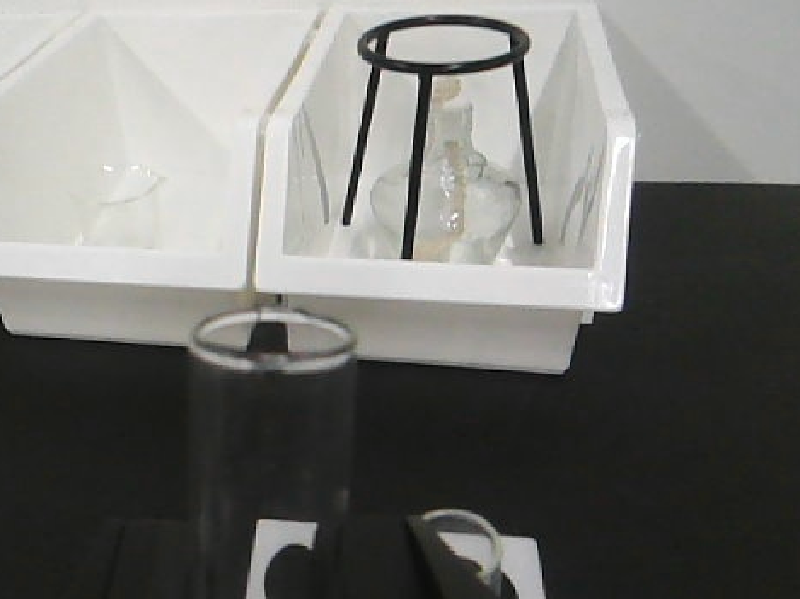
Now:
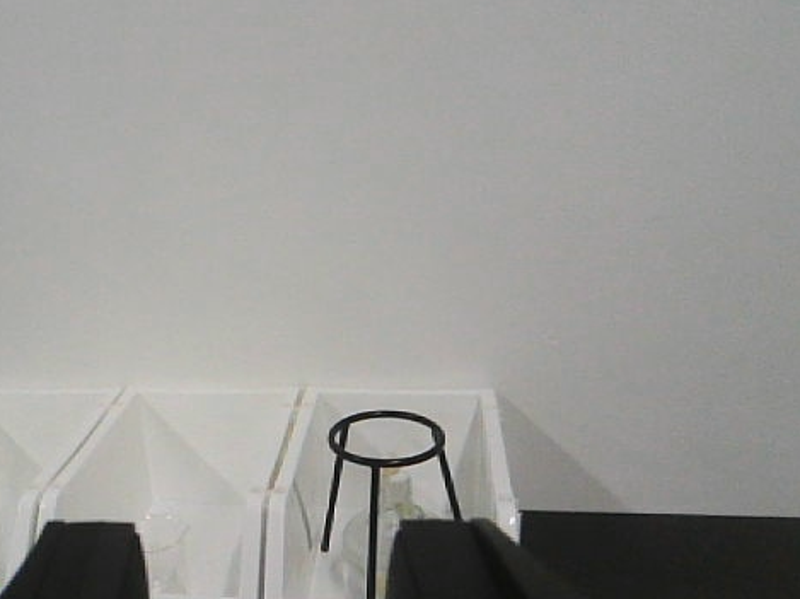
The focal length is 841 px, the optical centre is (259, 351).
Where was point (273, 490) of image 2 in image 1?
[274, 114]
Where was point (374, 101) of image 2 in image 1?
out of view
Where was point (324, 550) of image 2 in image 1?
[346, 222]
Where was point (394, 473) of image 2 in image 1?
[450, 95]
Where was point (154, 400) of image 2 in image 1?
[124, 25]
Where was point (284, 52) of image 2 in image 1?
out of view
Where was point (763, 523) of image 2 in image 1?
out of view
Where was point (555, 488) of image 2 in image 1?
[656, 153]
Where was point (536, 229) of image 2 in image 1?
out of view
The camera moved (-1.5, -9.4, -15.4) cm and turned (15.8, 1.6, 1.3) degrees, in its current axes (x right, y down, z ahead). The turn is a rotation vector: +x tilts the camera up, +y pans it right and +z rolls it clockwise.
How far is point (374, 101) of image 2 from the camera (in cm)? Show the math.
Same point in image 1: out of view, so can't triangulate
Depth by eye: about 62.5 cm
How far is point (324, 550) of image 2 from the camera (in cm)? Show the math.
Same point in image 1: (346, 222)
Lens distortion: small
With the camera's turn undone = (346, 222) rotated by (-15.8, -1.6, -1.3) degrees = (322, 454)
Parallax in y = 454 - 550 = -96 px
Pixels from centre = 454 - 351 = 103 px
Depth = (focal length * move down - pixels from centre * move ahead) / parallax = (841 * (-9.4) - 103 * (-15.4)) / (-96) = (-7905.4 - (-1586.2)) / (-96) = -6319.2 / (-96) = 65.8 cm
